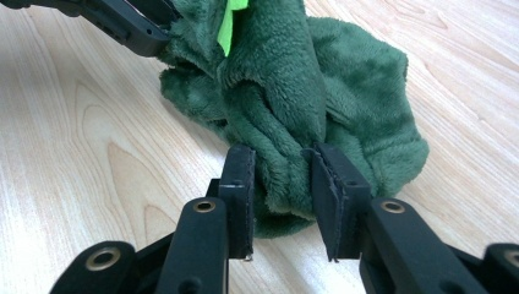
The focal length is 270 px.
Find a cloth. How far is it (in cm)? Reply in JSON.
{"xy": [305, 86], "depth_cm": 10.4}
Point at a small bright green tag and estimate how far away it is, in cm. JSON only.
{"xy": [224, 33], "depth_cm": 10.8}
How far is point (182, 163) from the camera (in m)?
0.173
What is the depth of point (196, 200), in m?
0.073
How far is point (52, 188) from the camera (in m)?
0.168
